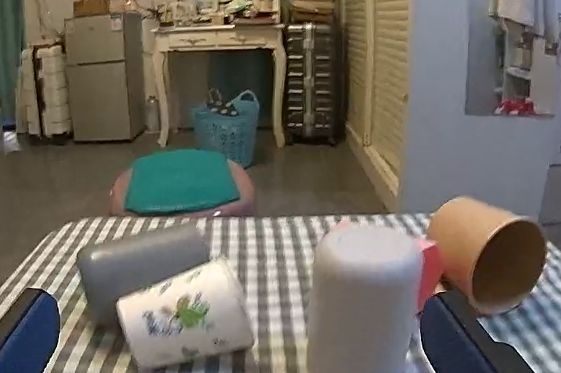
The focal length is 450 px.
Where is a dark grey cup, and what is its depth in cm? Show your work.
Pixel: (138, 263)
Endpoints: (84, 291), (210, 252)
Apparent size = sqrt((210 - 84)^2 + (291 - 252)^2) = 132 px
Physical size ≈ 10.1 cm
Depth = focal length * physical size / apparent size = 450 * 10.1 / 132 = 34.4 cm
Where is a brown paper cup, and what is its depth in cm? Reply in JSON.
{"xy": [492, 263], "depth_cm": 36.3}
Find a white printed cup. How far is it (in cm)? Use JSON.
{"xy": [186, 314], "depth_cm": 27.7}
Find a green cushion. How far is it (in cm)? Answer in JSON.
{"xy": [182, 186], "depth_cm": 74.6}
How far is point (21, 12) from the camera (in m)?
2.915
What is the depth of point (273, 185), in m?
2.022
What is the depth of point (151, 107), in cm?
291.8
